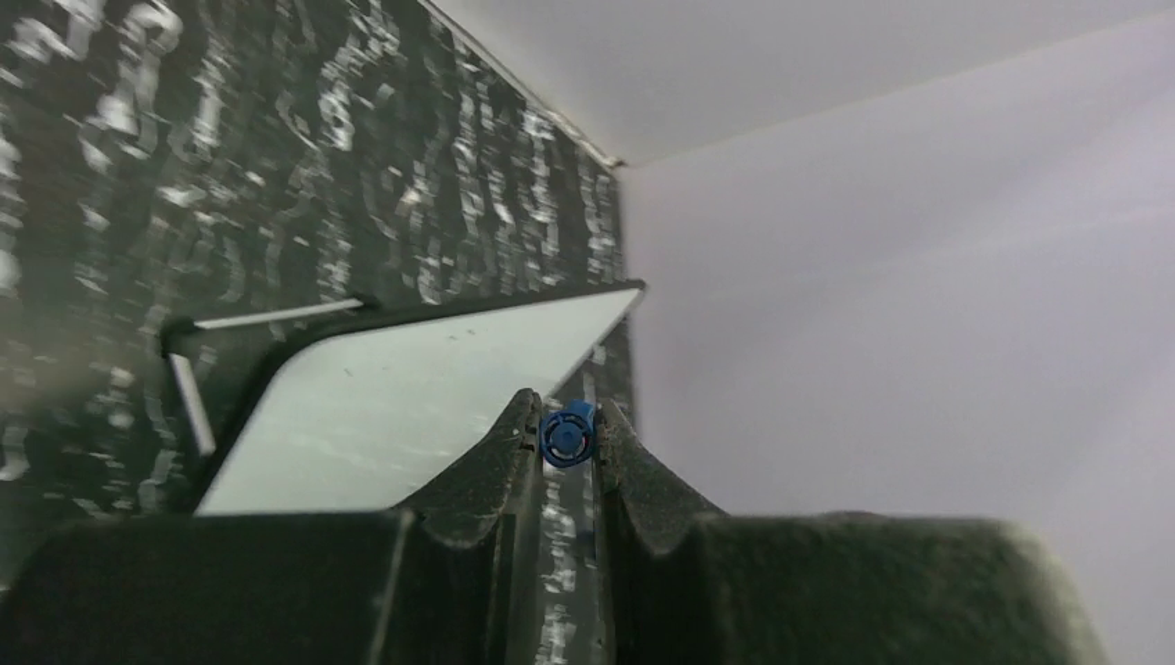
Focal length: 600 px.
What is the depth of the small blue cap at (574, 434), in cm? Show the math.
Physical size ≈ 1.0 cm
Opposite edges: (541, 434), (593, 434)
Size in the image = 593 - 541 = 52 px
Distance from the camera = focal length * physical size / size in the image = 600 * 1.0 / 52 = 11.5 cm
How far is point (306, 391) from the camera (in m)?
0.204
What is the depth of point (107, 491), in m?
0.290
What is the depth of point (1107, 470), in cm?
63.2
